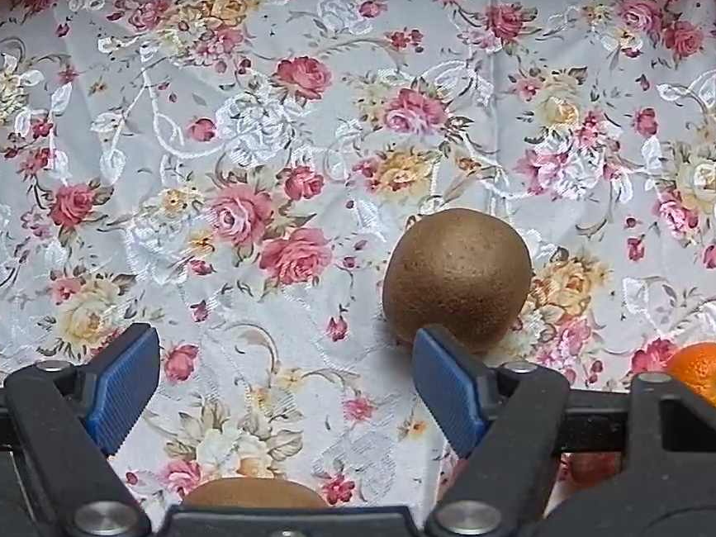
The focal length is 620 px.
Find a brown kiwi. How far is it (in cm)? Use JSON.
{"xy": [460, 271], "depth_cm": 20.1}
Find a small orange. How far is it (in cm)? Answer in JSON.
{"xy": [713, 371], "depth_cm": 18.6}
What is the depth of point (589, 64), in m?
0.277
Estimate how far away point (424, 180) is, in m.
0.261
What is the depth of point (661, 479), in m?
0.060
